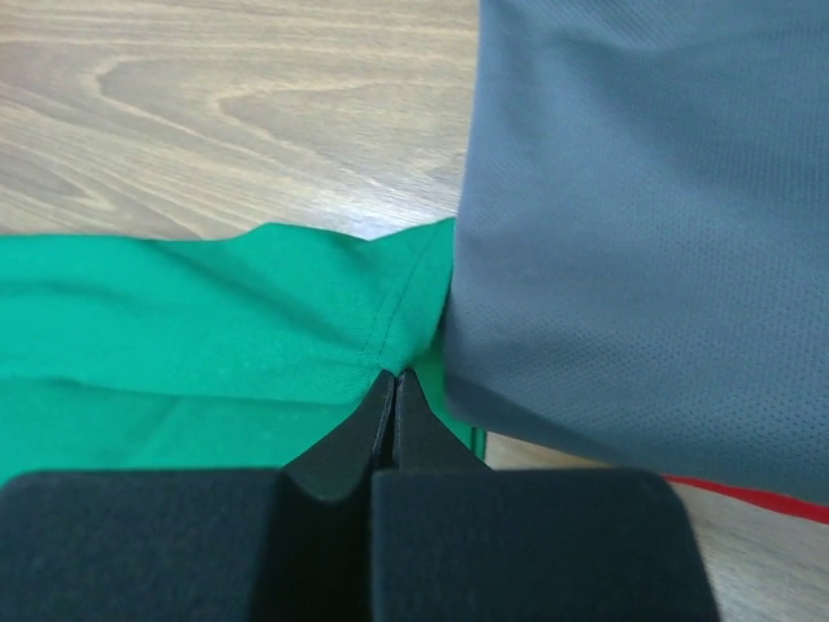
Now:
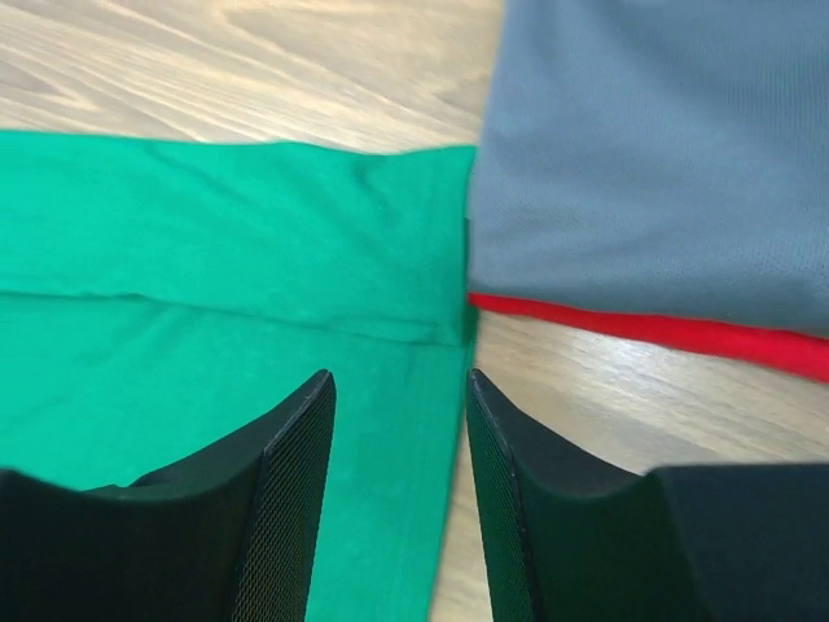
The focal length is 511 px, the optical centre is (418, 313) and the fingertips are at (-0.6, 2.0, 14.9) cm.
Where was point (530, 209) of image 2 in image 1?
[508, 329]
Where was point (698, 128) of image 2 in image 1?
[714, 221]
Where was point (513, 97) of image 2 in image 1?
[489, 189]
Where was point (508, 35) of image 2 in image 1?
[479, 114]
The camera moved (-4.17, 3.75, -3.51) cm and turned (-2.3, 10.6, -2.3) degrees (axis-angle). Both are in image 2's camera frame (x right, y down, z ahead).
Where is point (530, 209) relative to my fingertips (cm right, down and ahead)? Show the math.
Match in image 1: (508, 329)
Lens distortion: small
Without the rotation = (508, 329) rotated by (2.3, -10.6, 2.3) degrees = (412, 310)
Parallax in x = 412 - 530 = -118 px
Pixels from centre = 412 - 418 = -6 px
Depth = (focal length * move right - pixels from centre * move ahead) / parallax = (511 * (-4.17) - (-6) * (-3.51)) / (-118) = (-2130.87 - 21.06) / (-118) = -2151.93 / (-118) = 18.2 cm
Right of the camera = (x - centre x) * depth / focal length = (530 - 418) * 18.2 / 511 = 4.0 cm
Down from the camera = (y - centre y) * depth / focal length = (209 - 313) * 18.2 / 511 = -3.7 cm
From the fingertips = (right, down, depth) - fingertips = (4.0, -3.7, 18.2) - (-0.6, 2.0, 14.9) = (4.6, -5.7, 3.3) cm
Between the fingers? no
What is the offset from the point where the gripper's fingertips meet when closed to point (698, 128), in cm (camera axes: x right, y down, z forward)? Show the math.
Match in image 1: (714, 221)
Lens distortion: small
Without the rotation = (714, 221) rotated by (2.3, -10.6, 2.3) degrees = (604, 217)
Parallax in x = 604 - 698 = -94 px
Pixels from centre = 604 - 418 = 186 px
Depth = (focal length * move right - pixels from centre * move ahead) / parallax = (511 * (-4.17) - 186 * (-3.51)) / (-94) = (-2130.87 - (-652.86)) / (-94) = -1478.01 / (-94) = 15.7 cm
Right of the camera ~ 8.8 cm
Down from the camera ~ -5.8 cm
From the fingertips = (right, down, depth) - fingertips = (8.8, -5.8, 15.7) - (-0.6, 2.0, 14.9) = (9.4, -7.8, 0.8) cm
Between the fingers? no
